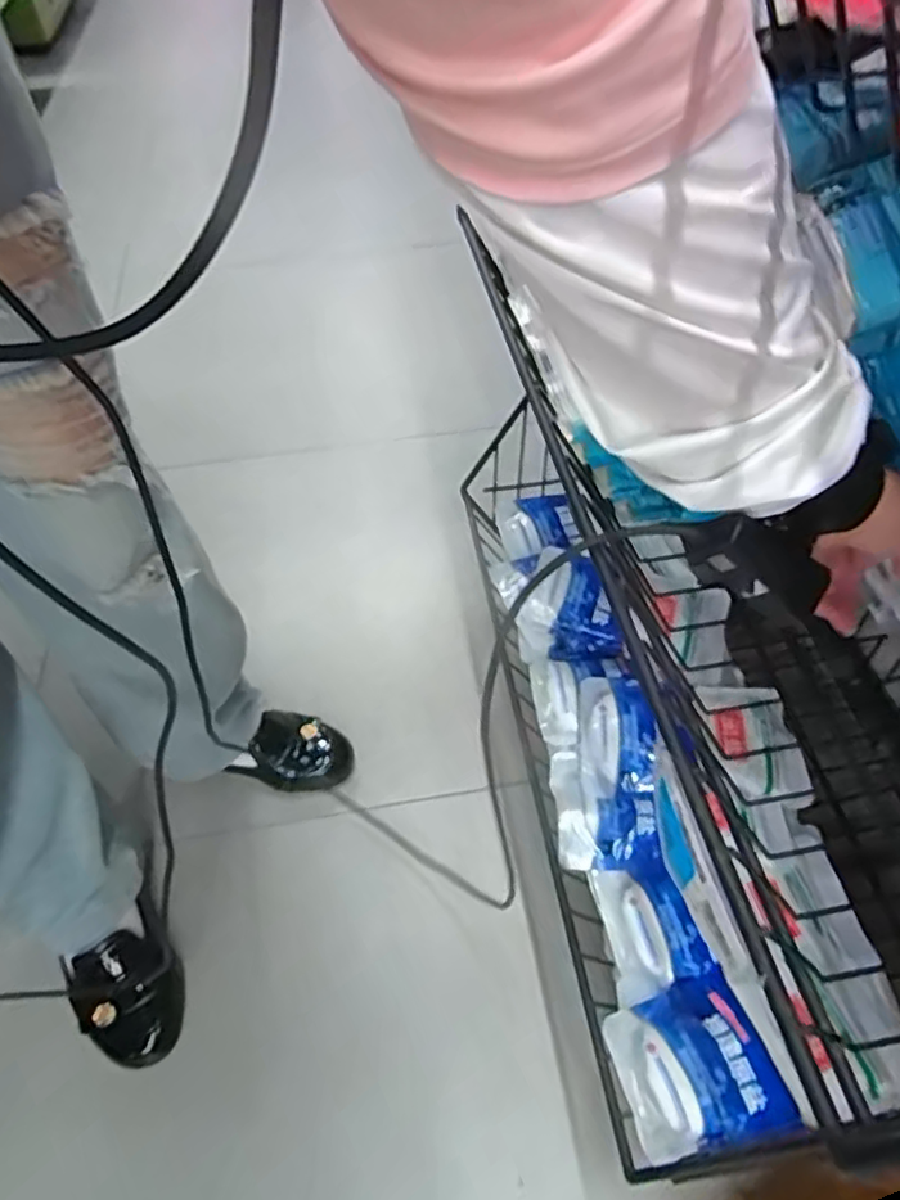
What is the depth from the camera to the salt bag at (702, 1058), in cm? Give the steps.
Opposite edges: (675, 984), (731, 1148)
True size parallel to the image plane ≈ 10.9 cm
Size in the image = √((731 − 675)² + (1148 − 984)²) = 173 px
Focal length ≈ 760 px
Depth = focal length × true size / size in the image = 760 × 10.9 / 173 = 47.9 cm
